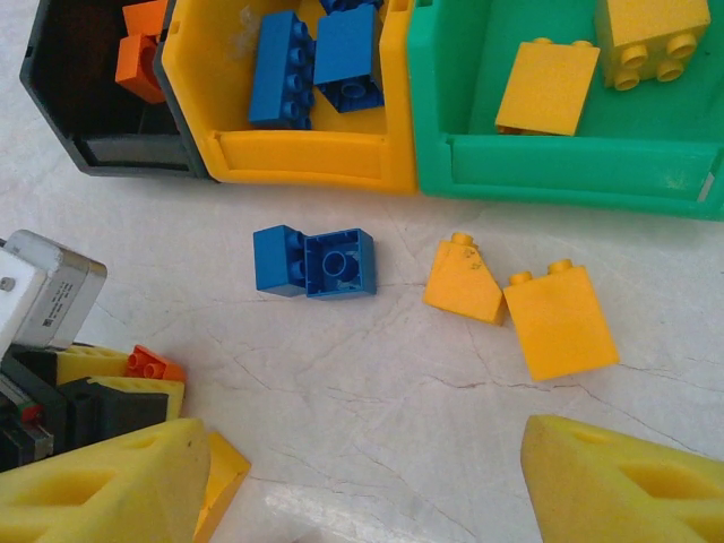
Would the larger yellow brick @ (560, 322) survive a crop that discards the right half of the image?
No.
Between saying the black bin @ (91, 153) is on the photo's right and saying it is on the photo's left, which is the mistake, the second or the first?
The first.
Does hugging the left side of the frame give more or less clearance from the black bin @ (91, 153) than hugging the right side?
Less.
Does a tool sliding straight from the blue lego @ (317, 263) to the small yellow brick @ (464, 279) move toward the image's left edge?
No.
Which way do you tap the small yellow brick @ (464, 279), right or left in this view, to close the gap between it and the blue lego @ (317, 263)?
Left.
